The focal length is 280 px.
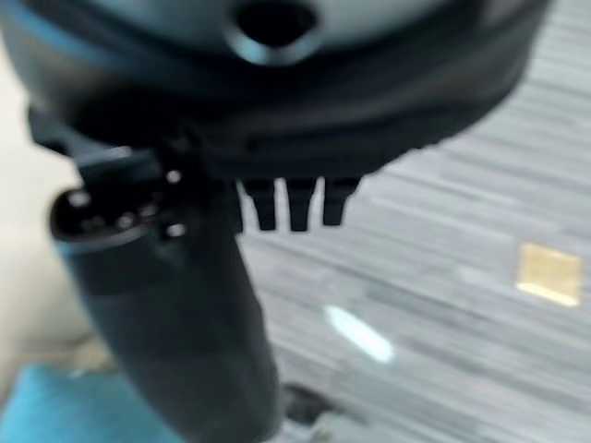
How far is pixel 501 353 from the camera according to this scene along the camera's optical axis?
56.1cm

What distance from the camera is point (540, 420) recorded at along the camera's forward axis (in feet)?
1.703

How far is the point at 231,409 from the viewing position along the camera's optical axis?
0.349 ft

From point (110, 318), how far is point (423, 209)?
70.6cm

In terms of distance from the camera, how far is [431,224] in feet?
2.167

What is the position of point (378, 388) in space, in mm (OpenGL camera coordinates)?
(167, -313, -554)

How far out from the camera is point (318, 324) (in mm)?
604

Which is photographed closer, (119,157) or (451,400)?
(119,157)

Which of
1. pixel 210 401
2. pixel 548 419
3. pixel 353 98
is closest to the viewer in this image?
pixel 353 98

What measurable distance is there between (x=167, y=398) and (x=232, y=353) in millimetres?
28

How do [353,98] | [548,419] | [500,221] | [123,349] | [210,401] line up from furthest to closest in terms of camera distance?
1. [500,221]
2. [548,419]
3. [210,401]
4. [123,349]
5. [353,98]

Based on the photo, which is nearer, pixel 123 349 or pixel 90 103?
pixel 90 103

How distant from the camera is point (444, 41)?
42mm

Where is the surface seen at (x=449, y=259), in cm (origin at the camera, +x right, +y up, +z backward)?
(35.0, -6.6, -63.0)

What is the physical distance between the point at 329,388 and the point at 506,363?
0.358 m

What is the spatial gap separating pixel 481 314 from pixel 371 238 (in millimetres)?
273

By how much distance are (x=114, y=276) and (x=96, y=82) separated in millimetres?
42

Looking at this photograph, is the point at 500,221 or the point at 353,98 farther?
the point at 500,221

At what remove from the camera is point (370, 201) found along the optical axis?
692 millimetres

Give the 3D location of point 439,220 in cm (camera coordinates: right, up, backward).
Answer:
(34.4, 2.5, -66.3)

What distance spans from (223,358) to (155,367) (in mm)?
20

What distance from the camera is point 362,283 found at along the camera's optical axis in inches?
24.63

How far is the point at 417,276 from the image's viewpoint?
622 millimetres
